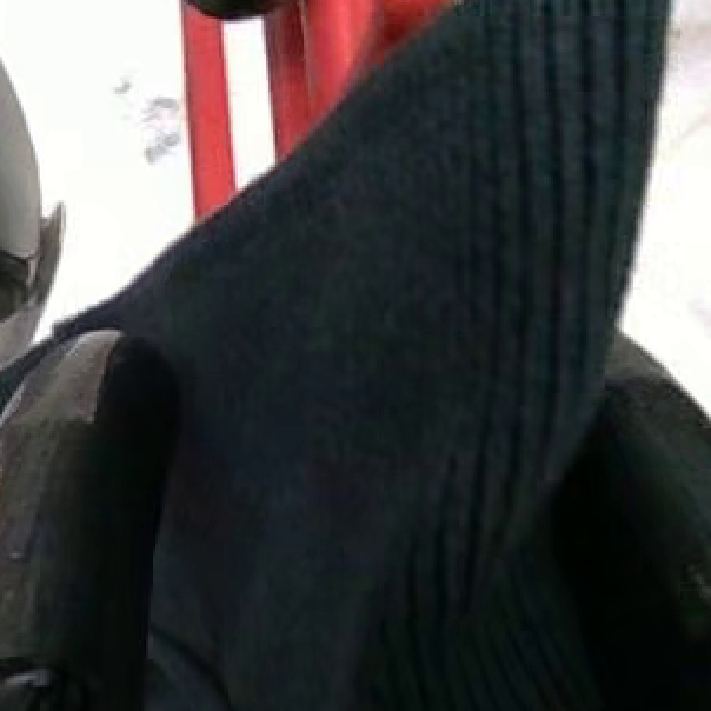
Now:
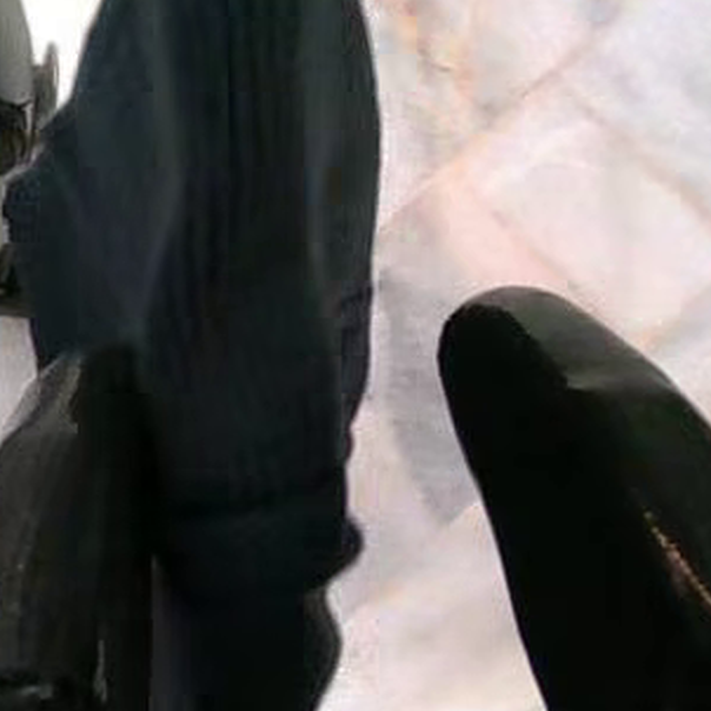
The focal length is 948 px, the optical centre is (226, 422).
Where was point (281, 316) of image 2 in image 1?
moved
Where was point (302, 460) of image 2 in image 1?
moved
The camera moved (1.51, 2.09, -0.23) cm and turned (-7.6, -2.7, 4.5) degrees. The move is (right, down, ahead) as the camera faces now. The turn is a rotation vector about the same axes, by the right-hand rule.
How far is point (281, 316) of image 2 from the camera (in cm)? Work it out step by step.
In image 1: it moved, so can't triangulate
Depth ≈ 8.0 cm
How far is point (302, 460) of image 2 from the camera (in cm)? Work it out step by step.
In image 1: it moved, so can't triangulate
Depth ≈ 8.7 cm
